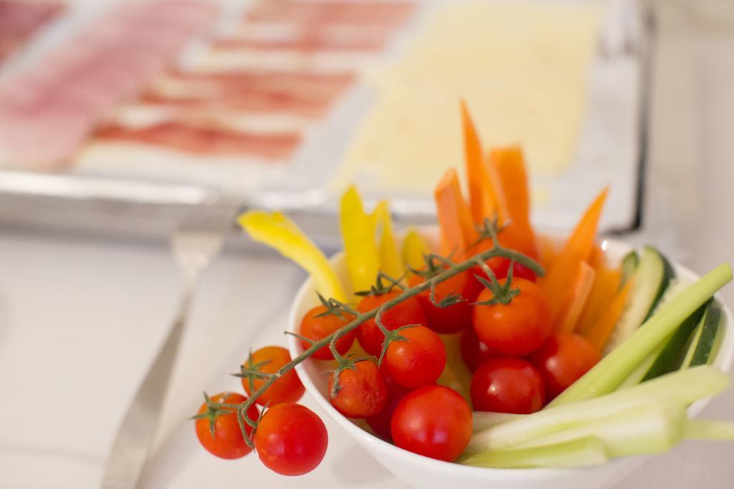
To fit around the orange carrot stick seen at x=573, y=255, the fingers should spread 1.0 centimeters.
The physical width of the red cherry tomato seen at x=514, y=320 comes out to 2.8 centimeters.
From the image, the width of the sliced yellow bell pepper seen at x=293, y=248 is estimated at 1.1 centimeters.
